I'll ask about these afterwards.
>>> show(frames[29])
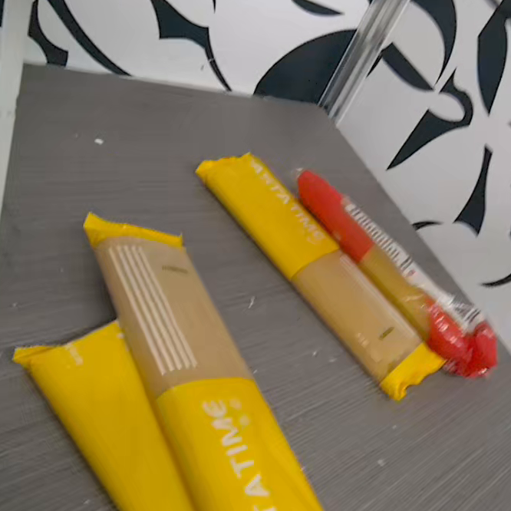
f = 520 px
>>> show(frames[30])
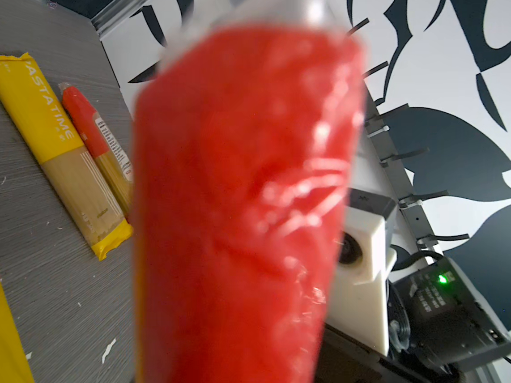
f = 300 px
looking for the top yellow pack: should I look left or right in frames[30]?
left
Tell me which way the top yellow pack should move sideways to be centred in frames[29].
left
